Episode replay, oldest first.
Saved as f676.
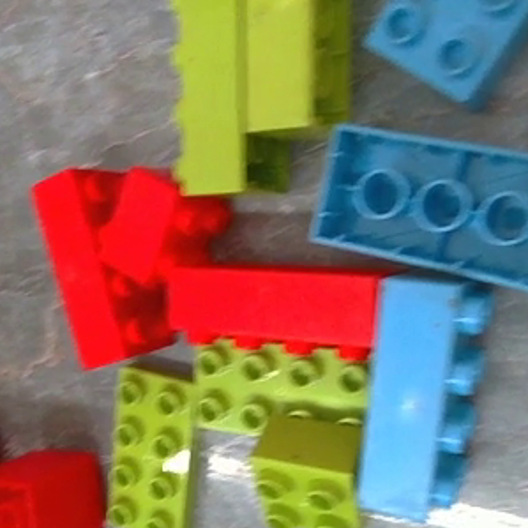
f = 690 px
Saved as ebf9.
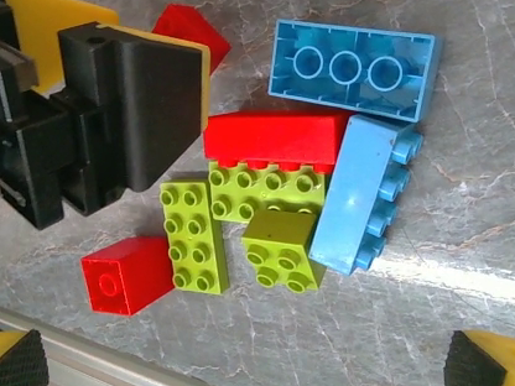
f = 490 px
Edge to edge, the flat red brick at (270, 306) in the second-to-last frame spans 0.8 in.
